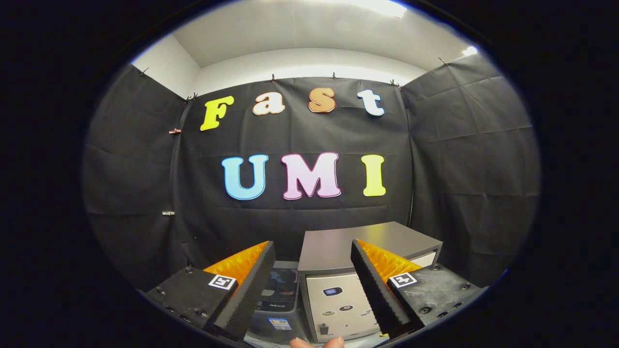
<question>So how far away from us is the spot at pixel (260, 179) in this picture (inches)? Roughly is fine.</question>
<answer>37 inches</answer>
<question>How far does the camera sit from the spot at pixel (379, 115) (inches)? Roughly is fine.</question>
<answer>39 inches</answer>
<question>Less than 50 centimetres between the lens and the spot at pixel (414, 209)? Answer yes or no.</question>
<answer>no</answer>
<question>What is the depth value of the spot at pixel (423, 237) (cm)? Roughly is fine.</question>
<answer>34 centimetres</answer>
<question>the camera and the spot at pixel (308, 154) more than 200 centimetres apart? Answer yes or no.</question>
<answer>no</answer>
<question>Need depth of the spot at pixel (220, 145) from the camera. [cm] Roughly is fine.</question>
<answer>94 centimetres</answer>
